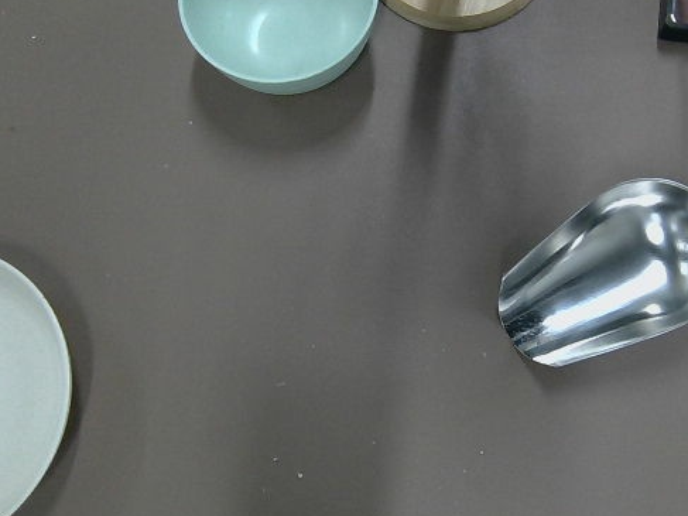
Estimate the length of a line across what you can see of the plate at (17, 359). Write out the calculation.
Real size ~ 15.2 cm
Opposite edges: (18, 270), (18, 508)
Size in the image = 508 - 270 = 238 px
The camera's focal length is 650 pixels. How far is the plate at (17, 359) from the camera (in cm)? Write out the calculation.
Depth = focal length * real size / size in the image = 650 * 15.2 / 238 = 41.5 cm
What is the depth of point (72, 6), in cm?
50.0
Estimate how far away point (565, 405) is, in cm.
42.9
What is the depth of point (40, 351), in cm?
43.8
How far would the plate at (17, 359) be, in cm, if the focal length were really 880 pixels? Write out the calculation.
Depth = focal length * real size / size in the image = 880 * 15.2 / 238 = 56.2 cm
